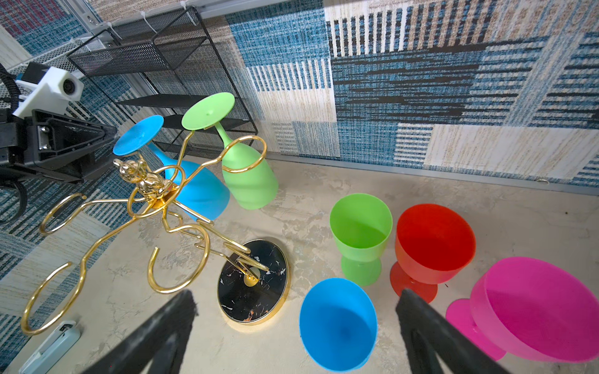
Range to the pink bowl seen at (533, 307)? I'd say 0.236 meters.
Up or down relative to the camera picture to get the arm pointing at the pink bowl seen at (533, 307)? Nudge it down.
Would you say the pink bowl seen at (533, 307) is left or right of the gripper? It's right for the pink bowl seen at (533, 307).
